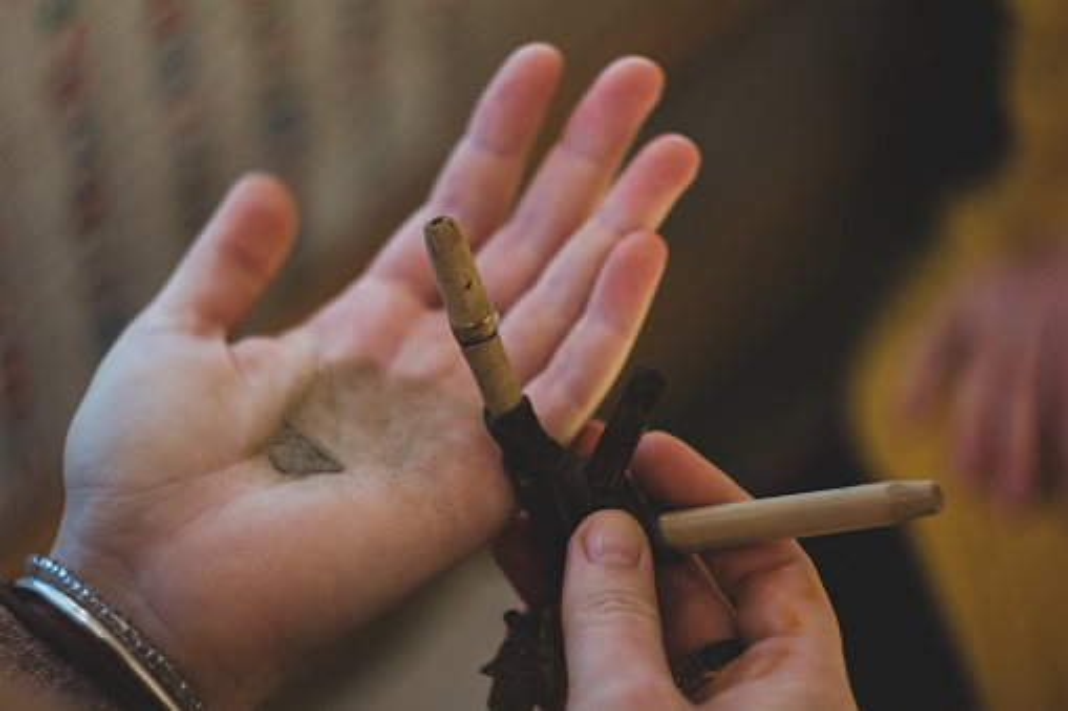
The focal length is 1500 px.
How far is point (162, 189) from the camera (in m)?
0.469
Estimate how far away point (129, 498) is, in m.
0.363
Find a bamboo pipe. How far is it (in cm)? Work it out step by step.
Position in the image: (672, 523)
Edge pixels: (429, 254), (928, 514)
Size in the image = √((928 − 429)² + (514 − 254)²) = 563 px
Actual size ≈ 12.5 cm
Distance from the camera = focal length × actual size / size in the image = 1500 × 12.5 / 563 = 33.3 cm
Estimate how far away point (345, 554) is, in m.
0.359
